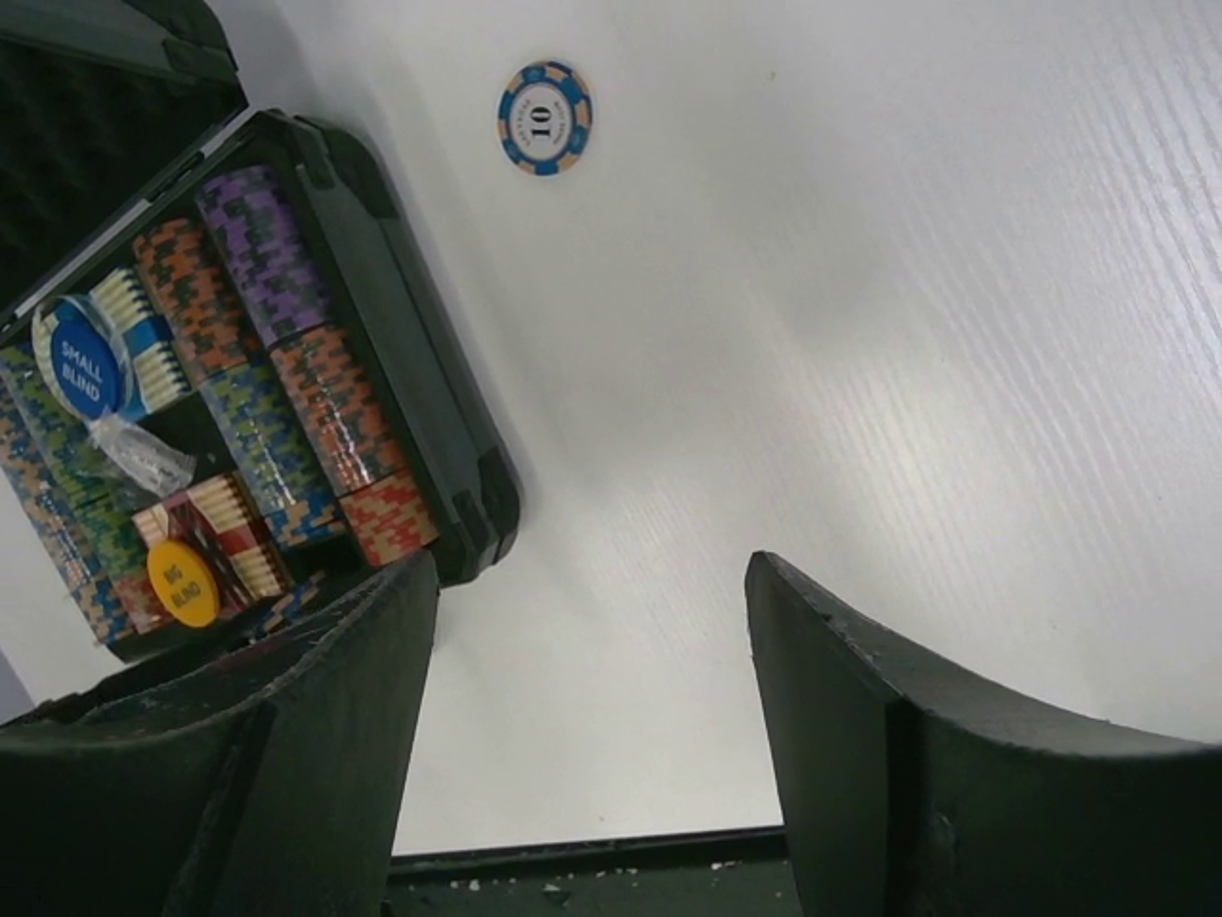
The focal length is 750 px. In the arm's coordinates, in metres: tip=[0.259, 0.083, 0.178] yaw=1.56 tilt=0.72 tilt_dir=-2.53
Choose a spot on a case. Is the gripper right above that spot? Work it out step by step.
Case: at (125, 109)
Where the gripper would land: (790, 402)
Error right in the image ≈ -0.250 m
Error up in the image ≈ 0.106 m
Image right, in the arm's axes = (cos(yaw), sin(yaw)) = (cos(1.56), sin(1.56)) = (0.011, 1.000)
Image up, in the arm's axes = (-sin(yaw), cos(yaw)) = (-1.000, 0.011)
Move = error right × image right + error up × image up = -0.250 × (0.011, 1.000) + 0.106 × (-1.000, 0.011) = (-0.109, -0.249) m
Target = tip + move = (0.259, 0.083) + (-0.109, -0.249) = (0.150, -0.166) m
Distance to move = √((-0.109)² + (-0.249)²) = 0.272 m
Lined up (within 0.02 m)? 0.272 ≥ 0.02, so no
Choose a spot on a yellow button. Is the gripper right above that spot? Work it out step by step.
Yellow button: at (184, 583)
Where the gripper would land: (790, 402)
Error right in the image ≈ -0.282 m
Error up in the image ≈ -0.111 m
Image right, in the arm's axes = (cos(yaw), sin(yaw)) = (cos(1.56), sin(1.56)) = (0.011, 1.000)
Image up, in the arm's axes = (-sin(yaw), cos(yaw)) = (-1.000, 0.011)
Move = error right × image right + error up × image up = -0.282 × (0.011, 1.000) + (-0.111) × (-1.000, 0.011) = (0.108, -0.283) m
Target = tip + move = (0.259, 0.083) + (0.108, -0.283) = (0.367, -0.200) m
Distance to move = √(0.108² + (-0.283)²) = 0.303 m
Lined up (within 0.02 m)? 0.303 ≥ 0.02, so no
